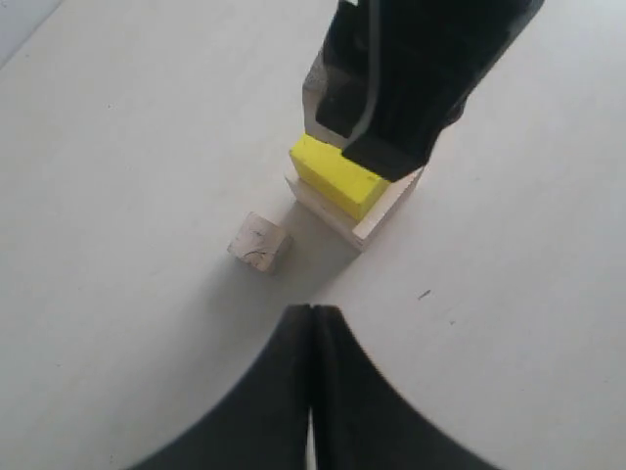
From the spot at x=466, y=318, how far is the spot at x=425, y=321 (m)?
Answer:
0.034
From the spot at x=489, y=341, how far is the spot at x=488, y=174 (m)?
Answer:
0.146
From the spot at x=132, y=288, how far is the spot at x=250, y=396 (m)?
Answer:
0.405
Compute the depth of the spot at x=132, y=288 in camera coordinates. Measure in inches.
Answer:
17.6
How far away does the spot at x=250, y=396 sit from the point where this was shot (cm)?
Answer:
7.7
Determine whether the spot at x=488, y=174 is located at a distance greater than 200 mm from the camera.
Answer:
yes
